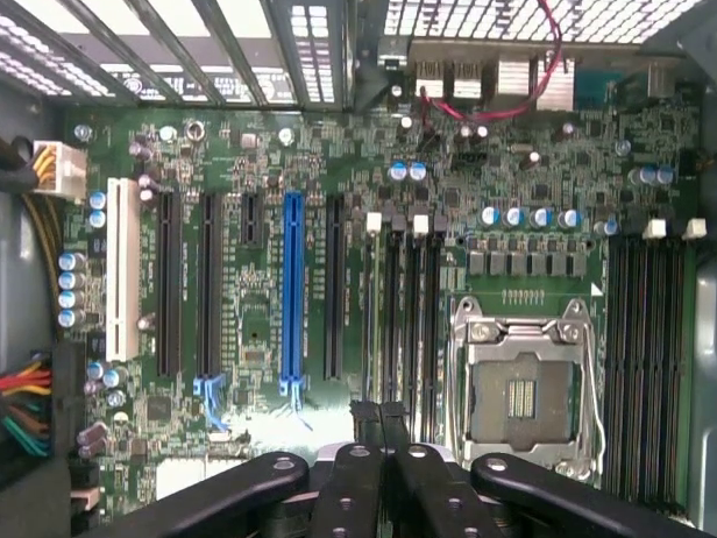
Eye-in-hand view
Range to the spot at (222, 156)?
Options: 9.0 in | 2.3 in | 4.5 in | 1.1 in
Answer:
9.0 in
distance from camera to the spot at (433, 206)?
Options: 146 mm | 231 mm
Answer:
231 mm
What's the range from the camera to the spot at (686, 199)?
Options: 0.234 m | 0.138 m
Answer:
0.234 m
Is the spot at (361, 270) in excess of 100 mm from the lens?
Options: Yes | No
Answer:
Yes
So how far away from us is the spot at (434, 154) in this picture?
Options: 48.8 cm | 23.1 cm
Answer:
23.1 cm
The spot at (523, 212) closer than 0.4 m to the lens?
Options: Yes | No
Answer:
Yes
